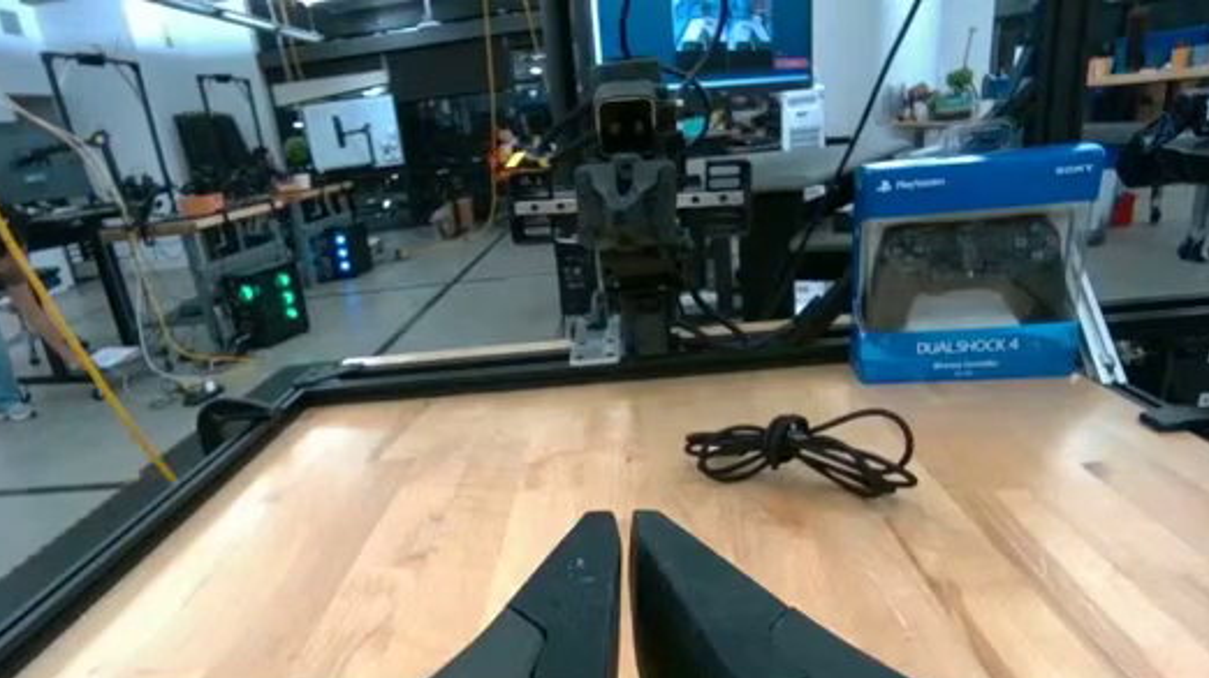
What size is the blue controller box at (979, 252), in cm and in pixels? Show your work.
Real size: about 18.2 cm
Edge pixels: (979, 156), (979, 378)
Apparent size = 378 - 156 = 222 px
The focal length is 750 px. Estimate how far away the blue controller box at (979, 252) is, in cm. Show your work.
Distance from the camera = focal length * real size / apparent size = 750 * 18.2 / 222 = 61.5 cm
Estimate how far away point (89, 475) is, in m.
3.005
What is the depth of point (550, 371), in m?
0.757
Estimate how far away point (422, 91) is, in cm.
583.6
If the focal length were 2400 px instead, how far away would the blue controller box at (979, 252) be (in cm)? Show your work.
Distance from the camera = focal length * real size / apparent size = 2400 * 18.2 / 222 = 196.8 cm
